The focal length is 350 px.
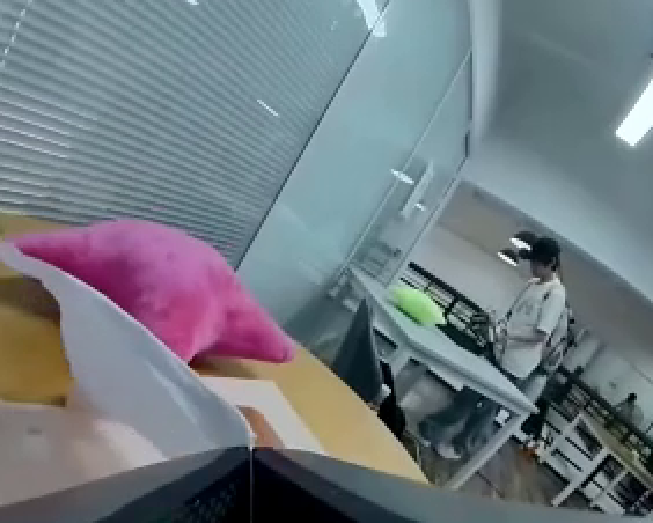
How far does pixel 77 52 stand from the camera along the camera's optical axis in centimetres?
51.2

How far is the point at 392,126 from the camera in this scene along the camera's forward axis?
6.529ft

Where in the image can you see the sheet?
[126, 362]

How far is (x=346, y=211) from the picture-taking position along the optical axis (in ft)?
6.924

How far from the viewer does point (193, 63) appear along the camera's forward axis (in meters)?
0.753

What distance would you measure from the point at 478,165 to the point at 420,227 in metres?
1.492

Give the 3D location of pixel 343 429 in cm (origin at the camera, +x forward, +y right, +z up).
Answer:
(56.6, 3.7, -28.6)

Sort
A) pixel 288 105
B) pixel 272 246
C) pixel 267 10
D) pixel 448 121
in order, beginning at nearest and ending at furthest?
pixel 267 10, pixel 288 105, pixel 272 246, pixel 448 121

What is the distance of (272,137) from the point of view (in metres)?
1.161

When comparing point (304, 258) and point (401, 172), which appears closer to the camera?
point (304, 258)

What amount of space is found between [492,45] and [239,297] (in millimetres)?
3475

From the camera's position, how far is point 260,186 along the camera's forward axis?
1.255m

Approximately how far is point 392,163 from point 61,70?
2039mm

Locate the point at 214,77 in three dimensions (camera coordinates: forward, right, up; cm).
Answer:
(82.7, -27.5, 48.9)

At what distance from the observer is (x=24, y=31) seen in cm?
40.9

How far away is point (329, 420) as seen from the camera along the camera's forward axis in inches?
22.41

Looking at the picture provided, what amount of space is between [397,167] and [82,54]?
2133mm

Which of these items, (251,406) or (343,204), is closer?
(251,406)
